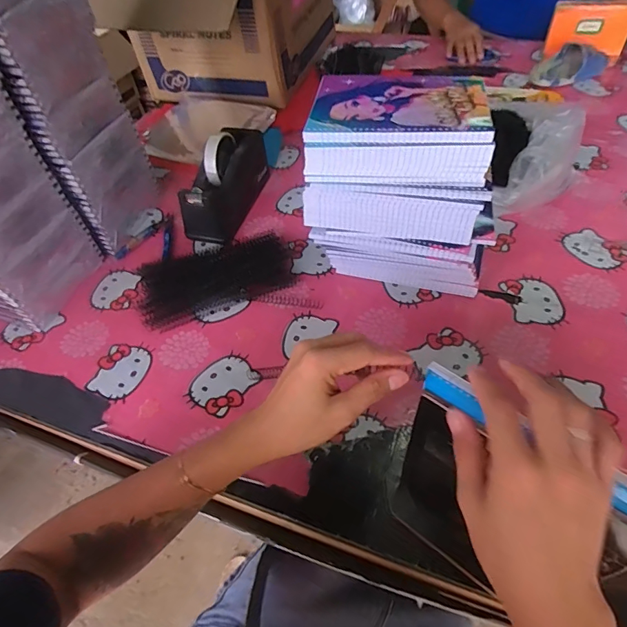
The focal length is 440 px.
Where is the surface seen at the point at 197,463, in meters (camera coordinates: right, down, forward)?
(-0.094, 0.122, 0.360)

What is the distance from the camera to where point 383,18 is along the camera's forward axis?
2.330 meters

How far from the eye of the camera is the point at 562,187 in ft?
2.370

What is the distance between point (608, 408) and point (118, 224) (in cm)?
74.0

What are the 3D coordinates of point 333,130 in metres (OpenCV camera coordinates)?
(0.021, -0.199, 0.483)

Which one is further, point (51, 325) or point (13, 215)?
point (51, 325)

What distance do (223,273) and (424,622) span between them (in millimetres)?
527

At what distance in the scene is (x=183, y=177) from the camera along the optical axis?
92.6cm

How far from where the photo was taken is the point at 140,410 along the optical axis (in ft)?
1.788

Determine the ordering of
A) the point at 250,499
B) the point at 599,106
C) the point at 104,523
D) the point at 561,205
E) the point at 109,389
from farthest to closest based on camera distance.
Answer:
the point at 599,106, the point at 561,205, the point at 109,389, the point at 250,499, the point at 104,523

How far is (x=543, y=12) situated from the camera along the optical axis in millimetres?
1197

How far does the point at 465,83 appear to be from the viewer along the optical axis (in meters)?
0.542

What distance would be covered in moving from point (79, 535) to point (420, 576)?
29.9 centimetres

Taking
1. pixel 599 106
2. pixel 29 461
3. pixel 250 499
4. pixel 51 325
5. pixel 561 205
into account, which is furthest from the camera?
pixel 29 461

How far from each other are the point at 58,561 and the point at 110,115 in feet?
1.946

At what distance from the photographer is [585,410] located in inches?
11.09

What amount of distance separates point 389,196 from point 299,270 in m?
0.212

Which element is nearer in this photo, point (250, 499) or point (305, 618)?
point (250, 499)

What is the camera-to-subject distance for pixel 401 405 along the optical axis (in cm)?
52.4

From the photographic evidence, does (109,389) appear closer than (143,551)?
No

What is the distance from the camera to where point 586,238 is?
2.194ft

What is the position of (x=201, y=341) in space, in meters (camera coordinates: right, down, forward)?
(-0.153, 0.038, 0.606)

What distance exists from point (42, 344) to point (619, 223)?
0.879 meters
